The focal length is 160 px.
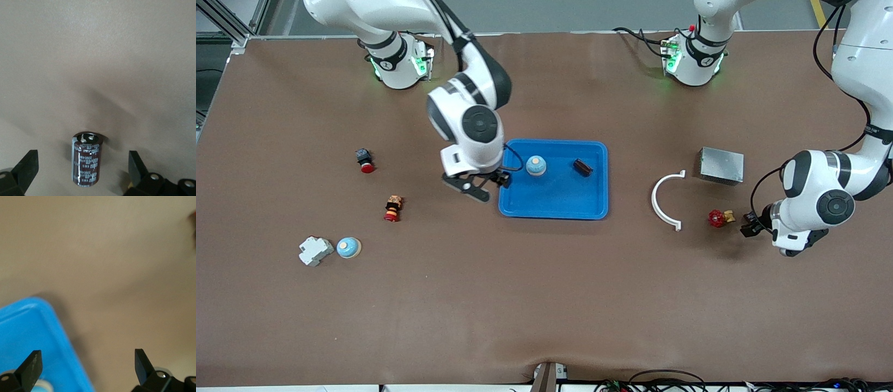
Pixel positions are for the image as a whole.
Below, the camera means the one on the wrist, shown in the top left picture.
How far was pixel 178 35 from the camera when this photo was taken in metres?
0.132

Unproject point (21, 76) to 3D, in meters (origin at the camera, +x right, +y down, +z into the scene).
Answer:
(-0.083, -0.023, 0.167)

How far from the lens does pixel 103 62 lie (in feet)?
0.485

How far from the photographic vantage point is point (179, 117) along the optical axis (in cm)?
14.7

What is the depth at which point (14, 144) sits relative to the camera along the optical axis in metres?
0.190

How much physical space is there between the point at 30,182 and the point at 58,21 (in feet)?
0.479

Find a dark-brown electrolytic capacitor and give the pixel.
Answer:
(87, 161)

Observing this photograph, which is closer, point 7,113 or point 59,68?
point 59,68

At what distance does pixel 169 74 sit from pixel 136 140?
2.77 inches

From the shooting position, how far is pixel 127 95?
0.495 ft

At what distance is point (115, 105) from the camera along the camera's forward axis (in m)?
0.155

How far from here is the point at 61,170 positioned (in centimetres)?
18.6

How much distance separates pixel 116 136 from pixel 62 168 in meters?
0.079

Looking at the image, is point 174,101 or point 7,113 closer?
point 174,101

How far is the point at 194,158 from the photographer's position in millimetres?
153

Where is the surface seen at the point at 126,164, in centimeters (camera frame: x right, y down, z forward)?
(3.0, 7.1, 16.9)

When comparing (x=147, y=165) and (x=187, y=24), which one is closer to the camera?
(x=187, y=24)

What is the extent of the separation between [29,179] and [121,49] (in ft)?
0.449
